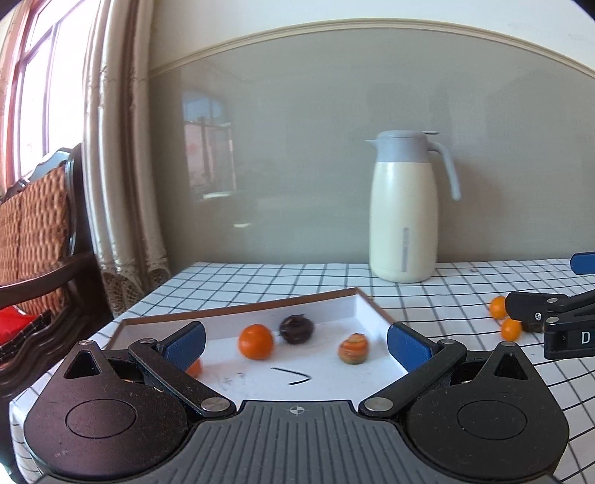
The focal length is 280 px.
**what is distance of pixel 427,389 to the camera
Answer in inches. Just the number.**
2.6

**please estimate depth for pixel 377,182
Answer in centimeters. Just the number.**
47.5

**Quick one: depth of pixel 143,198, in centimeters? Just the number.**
60.8

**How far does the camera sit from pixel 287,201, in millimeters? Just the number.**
626

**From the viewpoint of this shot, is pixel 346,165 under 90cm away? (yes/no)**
yes

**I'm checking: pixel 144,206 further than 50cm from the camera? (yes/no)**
yes

